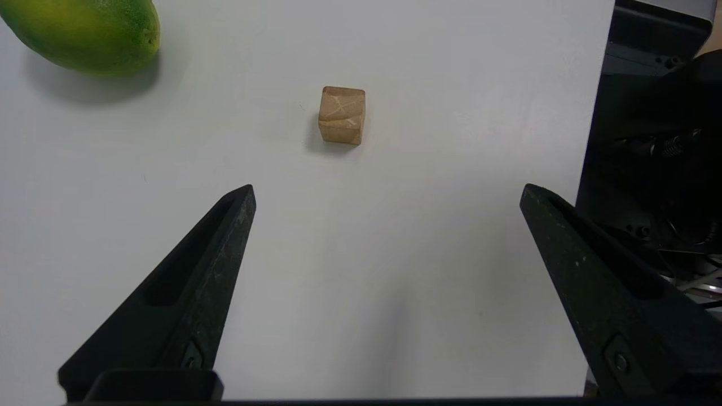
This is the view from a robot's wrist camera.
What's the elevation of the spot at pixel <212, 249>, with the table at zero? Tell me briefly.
Its height is 13.5 cm.

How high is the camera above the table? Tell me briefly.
The camera is at 22.4 cm.

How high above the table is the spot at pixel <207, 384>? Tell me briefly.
Its height is 16.3 cm.

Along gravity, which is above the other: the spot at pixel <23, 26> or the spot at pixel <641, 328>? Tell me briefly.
It's the spot at pixel <641, 328>.

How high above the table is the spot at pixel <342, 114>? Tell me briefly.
Its height is 2.6 cm.

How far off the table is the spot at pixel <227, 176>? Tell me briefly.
Its height is 0.0 cm.

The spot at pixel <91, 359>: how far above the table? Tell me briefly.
It's 15.9 cm up.

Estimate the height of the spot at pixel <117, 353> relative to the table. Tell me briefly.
It's 15.8 cm up.

